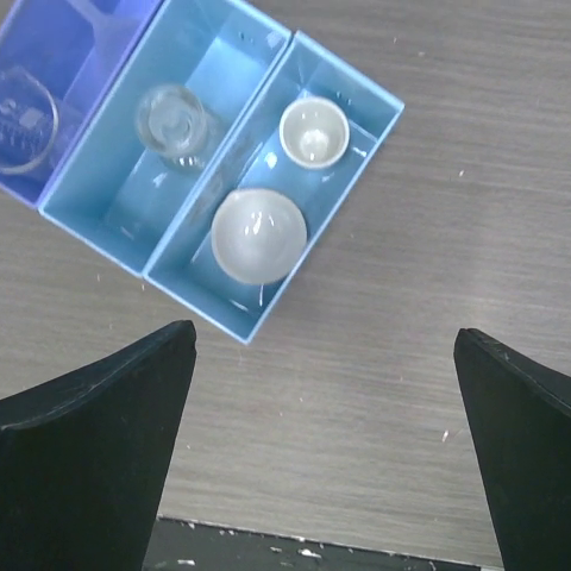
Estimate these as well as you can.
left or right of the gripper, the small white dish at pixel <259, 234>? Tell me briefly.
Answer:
left
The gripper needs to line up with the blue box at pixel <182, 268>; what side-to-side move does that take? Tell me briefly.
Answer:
10.3 centimeters left, roughly.
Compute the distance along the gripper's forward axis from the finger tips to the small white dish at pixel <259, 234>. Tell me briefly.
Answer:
Estimated 14.8 centimeters.
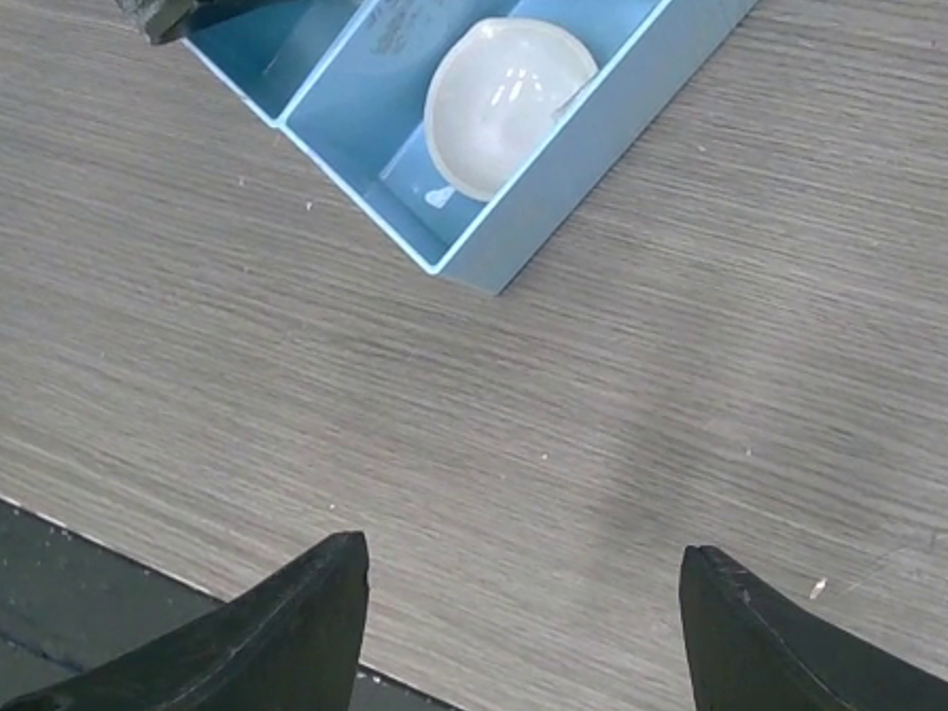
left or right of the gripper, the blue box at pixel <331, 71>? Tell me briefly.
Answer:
left
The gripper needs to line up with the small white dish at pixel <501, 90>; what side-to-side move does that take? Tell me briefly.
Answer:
1.0 centimeters left, roughly.
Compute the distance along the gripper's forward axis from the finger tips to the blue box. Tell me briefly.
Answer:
Estimated 17.8 centimeters.
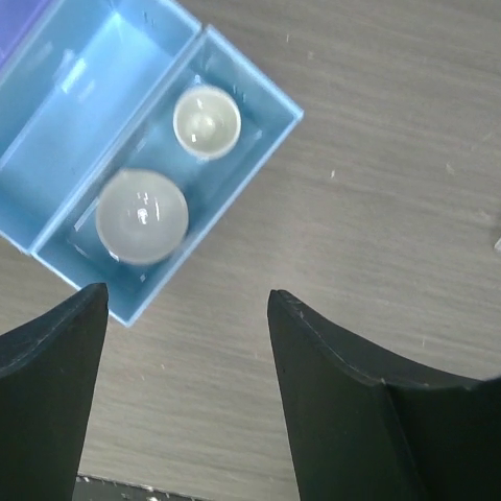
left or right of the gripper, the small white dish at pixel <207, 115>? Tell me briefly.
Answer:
right
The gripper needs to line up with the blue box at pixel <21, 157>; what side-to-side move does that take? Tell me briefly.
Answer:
12.6 centimeters left, roughly.
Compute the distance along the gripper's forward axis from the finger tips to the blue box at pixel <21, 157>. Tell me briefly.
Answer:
Estimated 16.4 centimeters.
